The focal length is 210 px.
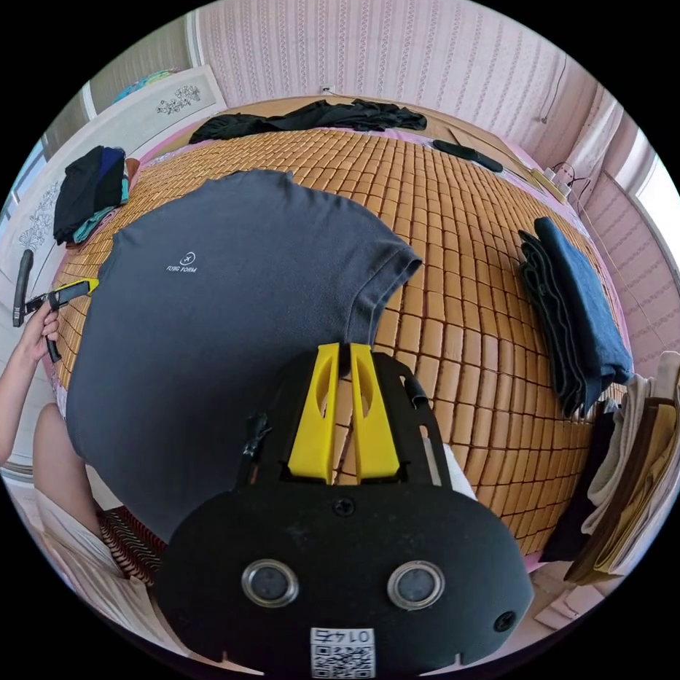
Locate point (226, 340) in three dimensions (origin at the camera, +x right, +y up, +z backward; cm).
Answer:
(-10.8, 0.0, -17.8)

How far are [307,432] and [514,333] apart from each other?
0.249 meters

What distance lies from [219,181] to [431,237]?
39.3cm

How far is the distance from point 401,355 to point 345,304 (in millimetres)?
70

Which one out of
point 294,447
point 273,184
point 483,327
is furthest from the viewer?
point 273,184

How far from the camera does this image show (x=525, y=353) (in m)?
0.180

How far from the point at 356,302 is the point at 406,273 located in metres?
0.068

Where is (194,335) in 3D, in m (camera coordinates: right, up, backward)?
(-0.148, 0.005, -0.180)

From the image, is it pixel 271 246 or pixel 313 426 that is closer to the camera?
pixel 313 426

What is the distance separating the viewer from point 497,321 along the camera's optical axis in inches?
7.64

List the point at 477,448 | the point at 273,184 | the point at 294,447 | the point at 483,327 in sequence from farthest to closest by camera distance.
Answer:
1. the point at 273,184
2. the point at 483,327
3. the point at 477,448
4. the point at 294,447

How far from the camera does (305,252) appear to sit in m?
0.213

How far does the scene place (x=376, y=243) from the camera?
0.217m

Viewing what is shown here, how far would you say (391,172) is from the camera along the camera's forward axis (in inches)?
11.47

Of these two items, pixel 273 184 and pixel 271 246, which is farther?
pixel 273 184

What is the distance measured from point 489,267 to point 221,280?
0.332 meters

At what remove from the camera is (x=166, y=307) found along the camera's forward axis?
19.2 cm

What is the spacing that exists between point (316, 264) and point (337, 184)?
17.6 centimetres

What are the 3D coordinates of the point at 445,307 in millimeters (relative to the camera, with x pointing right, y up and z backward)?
(111, 35, -198)

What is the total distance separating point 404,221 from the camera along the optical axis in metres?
0.242

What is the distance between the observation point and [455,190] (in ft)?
0.931

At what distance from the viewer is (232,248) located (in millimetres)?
219

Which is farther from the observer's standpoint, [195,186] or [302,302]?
[195,186]
